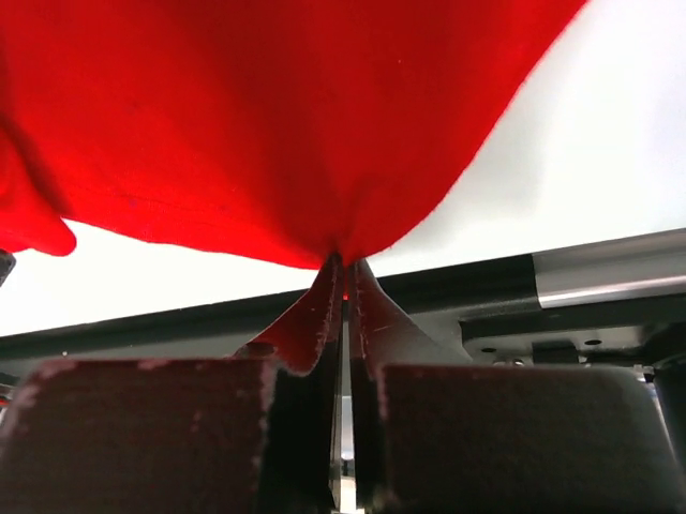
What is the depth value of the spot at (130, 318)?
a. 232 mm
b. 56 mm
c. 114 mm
a
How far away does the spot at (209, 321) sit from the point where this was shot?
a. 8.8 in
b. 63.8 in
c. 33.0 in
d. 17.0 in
a
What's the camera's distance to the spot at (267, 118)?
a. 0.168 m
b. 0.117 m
b
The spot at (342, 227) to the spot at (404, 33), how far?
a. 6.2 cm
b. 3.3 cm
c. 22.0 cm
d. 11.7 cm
a
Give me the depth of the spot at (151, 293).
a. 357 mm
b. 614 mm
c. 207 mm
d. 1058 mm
c
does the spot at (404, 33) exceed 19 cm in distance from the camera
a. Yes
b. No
b
